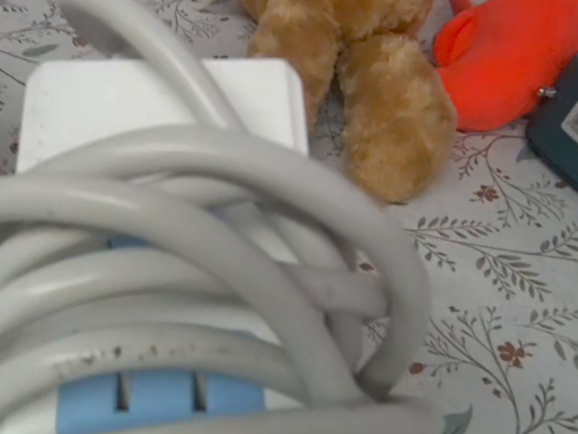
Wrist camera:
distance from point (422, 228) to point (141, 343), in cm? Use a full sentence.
Measured point to point, point (422, 228) and point (141, 343) are 30.6 centimeters apart.
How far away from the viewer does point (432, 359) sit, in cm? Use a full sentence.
The depth of point (432, 359) is 30.1 centimeters.
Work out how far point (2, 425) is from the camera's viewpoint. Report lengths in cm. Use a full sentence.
As far as I can tell, point (2, 425) is 7.6 centimeters from the camera.
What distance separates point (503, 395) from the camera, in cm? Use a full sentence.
The distance from the camera to point (503, 395) is 29.5 centimeters.
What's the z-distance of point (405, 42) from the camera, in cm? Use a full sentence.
The estimated depth of point (405, 42) from the camera is 38.0 centimeters.
